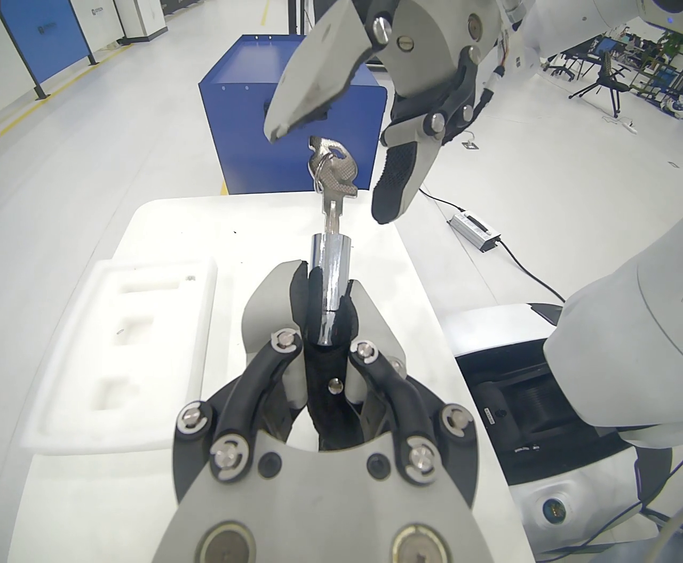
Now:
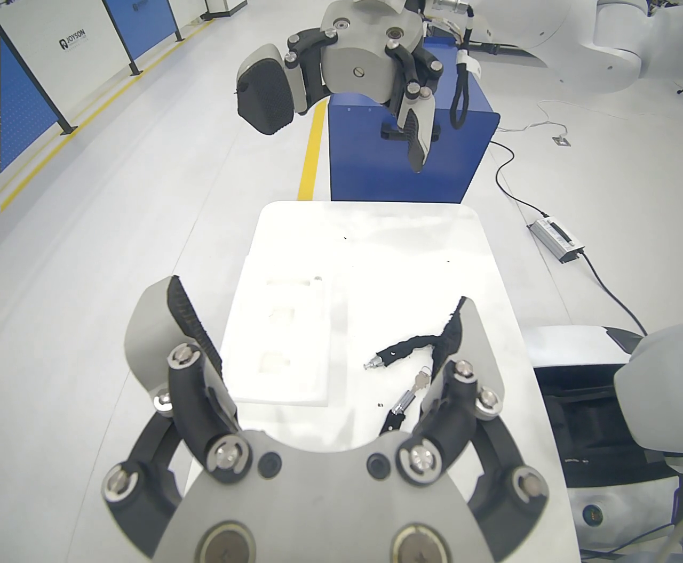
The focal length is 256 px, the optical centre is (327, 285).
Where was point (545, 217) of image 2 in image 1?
[462, 212]
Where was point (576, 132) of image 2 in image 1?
[483, 136]
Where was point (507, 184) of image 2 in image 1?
[425, 186]
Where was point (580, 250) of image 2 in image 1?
[498, 238]
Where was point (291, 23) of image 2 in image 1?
[212, 47]
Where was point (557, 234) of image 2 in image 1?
[475, 226]
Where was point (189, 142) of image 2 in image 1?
[95, 161]
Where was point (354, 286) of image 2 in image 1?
[242, 283]
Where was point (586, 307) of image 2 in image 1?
[511, 290]
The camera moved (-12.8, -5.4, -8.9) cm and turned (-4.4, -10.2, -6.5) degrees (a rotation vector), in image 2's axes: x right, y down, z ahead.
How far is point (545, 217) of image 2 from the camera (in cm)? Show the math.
In image 1: (462, 212)
Lens distortion: too large to triangulate
Depth by eye ≈ 144.9 cm
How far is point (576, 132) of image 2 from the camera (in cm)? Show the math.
In image 1: (483, 136)
Lens distortion: too large to triangulate
Depth by eye ≈ 202.7 cm
